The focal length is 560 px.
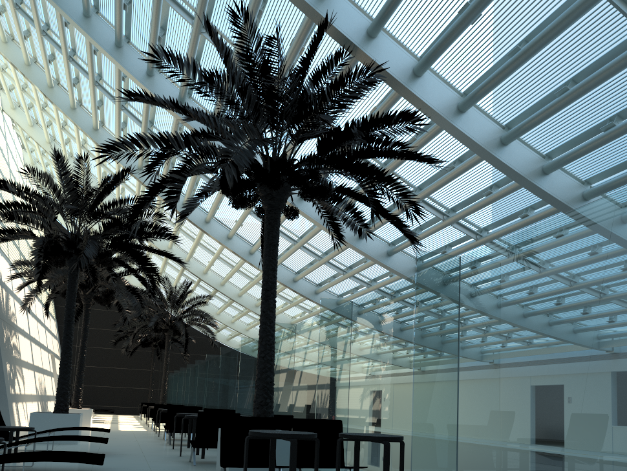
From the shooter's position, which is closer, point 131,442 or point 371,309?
point 371,309

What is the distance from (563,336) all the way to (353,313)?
4.26 metres

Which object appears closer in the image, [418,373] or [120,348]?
[418,373]

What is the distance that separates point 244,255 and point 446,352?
1577 cm

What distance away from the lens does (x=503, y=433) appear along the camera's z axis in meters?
4.72

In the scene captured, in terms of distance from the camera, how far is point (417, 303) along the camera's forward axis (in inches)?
220

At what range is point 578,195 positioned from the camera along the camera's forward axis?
1048 cm

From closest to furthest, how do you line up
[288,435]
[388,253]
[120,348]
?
[288,435]
[388,253]
[120,348]

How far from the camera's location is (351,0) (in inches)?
392

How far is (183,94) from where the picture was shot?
1461 centimetres

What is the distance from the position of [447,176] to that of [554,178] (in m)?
2.07

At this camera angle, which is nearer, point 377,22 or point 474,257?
point 474,257

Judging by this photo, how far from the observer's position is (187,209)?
417 inches

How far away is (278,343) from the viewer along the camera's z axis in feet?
35.5

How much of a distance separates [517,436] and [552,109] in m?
6.08

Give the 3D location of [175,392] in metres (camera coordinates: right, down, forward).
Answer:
(-7.25, 8.12, 28.59)

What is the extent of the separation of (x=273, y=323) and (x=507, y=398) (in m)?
4.39

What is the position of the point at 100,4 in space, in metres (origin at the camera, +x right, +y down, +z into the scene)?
(-5.10, -5.40, 14.73)

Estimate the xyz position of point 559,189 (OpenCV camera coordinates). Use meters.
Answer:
(4.38, -0.79, 10.36)

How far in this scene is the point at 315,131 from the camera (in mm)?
8524

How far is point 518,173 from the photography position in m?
10.2

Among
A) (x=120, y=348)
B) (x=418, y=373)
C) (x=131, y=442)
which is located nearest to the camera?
(x=418, y=373)

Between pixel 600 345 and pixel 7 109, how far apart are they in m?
27.0
